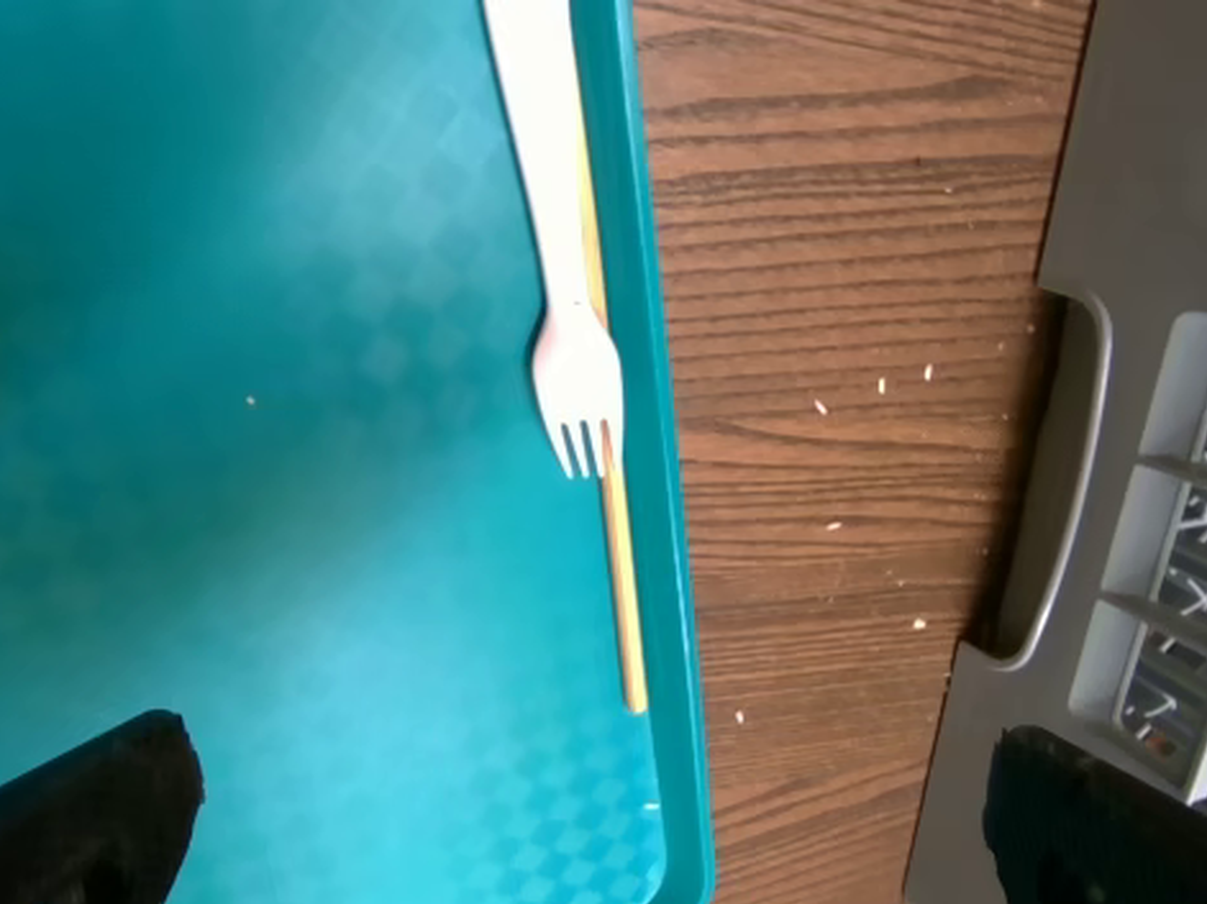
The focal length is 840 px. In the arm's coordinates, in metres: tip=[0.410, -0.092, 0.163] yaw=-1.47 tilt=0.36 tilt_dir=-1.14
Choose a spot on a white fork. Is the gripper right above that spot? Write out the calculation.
White fork: at (531, 42)
Spot straight below the gripper: (403, 397)
Offset right in the image ≈ 0.037 m
Offset up in the image ≈ 0.094 m
Image right, in the arm's axes = (cos(yaw), sin(yaw)) = (cos(-1.47), sin(-1.47)) = (0.101, -0.995)
Image up, in the arm's axes = (-sin(yaw), cos(yaw)) = (0.995, 0.101)
Move = offset right × image right + offset up × image up = 0.037 × (0.101, -0.995) + 0.094 × (0.995, 0.101) = (0.097, -0.027) m
Goal = tip + move = (0.410, -0.092) + (0.097, -0.027) = (0.507, -0.119) m
Distance to move = √(0.097² + (-0.027)²) = 0.101 m
Lined up (within 0.02 m)? 0.101 ≥ 0.02, so no
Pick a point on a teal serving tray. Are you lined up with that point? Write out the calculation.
Teal serving tray: at (167, 477)
Spot straight below the gripper: (403, 397)
Offset right in the image ≈ -0.065 m
Offset up in the image ≈ -0.019 m
Image right, in the arm's axes = (cos(yaw), sin(yaw)) = (cos(-1.47), sin(-1.47)) = (0.101, -0.995)
Image up, in the arm's axes = (-sin(yaw), cos(yaw)) = (0.995, 0.101)
Move = offset right × image right + offset up × image up = -0.065 × (0.101, -0.995) + (-0.019) × (0.995, 0.101) = (-0.025, 0.063) m
Goal = tip + move = (0.410, -0.092) + (-0.025, 0.063) = (0.385, -0.029) m
Distance to move = √((-0.025)² + 0.063²) = 0.068 m
Lined up (within 0.02 m)? 0.068 ≥ 0.02, so no
